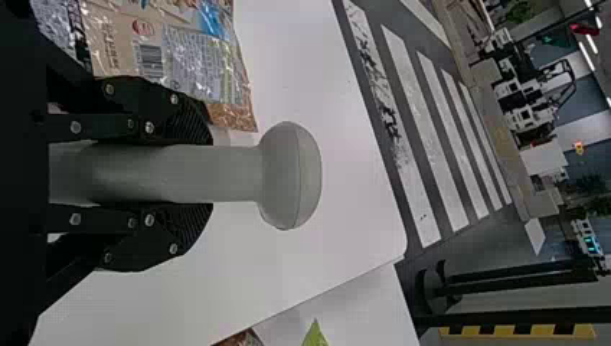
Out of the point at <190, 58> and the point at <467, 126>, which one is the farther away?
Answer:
The point at <467, 126>
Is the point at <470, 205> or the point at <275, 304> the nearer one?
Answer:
The point at <275, 304>
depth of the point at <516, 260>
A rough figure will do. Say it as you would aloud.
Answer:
Four hundred twenty centimetres
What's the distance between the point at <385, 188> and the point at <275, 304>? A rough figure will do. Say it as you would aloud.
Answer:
Thirty-one centimetres
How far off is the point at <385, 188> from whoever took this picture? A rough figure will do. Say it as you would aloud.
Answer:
Fifty-four centimetres
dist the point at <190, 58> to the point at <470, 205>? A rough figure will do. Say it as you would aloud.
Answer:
Three hundred seventy-nine centimetres
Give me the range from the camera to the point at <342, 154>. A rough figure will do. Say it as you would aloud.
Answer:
Forty-eight centimetres
